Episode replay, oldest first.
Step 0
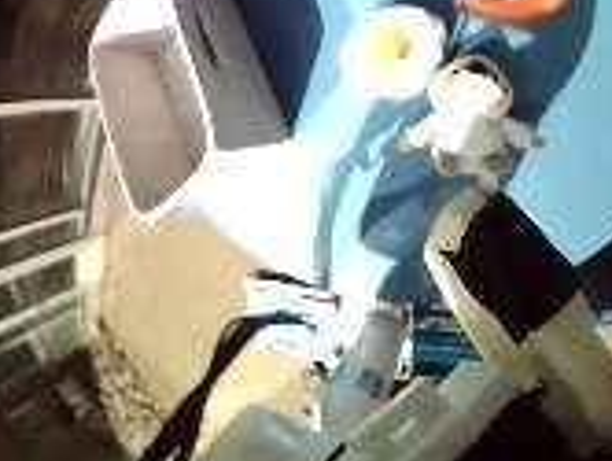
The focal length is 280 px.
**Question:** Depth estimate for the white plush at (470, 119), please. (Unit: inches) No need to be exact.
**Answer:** 10 inches

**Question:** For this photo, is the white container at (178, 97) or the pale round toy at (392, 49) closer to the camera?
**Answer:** the pale round toy

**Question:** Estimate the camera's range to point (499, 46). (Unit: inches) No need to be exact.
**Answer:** 10 inches

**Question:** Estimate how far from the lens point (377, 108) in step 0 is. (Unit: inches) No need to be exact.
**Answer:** 14 inches

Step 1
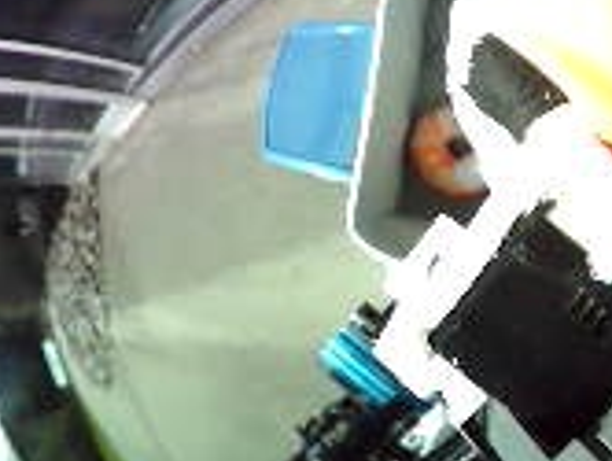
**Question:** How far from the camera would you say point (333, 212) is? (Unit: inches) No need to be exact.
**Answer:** 52 inches

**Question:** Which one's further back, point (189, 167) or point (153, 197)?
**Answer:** point (153, 197)

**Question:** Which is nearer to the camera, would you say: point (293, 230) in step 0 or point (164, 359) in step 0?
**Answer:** point (293, 230) in step 0

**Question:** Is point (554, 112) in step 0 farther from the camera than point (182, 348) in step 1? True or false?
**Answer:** false

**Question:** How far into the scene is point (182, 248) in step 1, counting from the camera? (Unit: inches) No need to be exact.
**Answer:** 84 inches

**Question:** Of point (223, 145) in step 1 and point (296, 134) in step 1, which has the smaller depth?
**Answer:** point (296, 134) in step 1

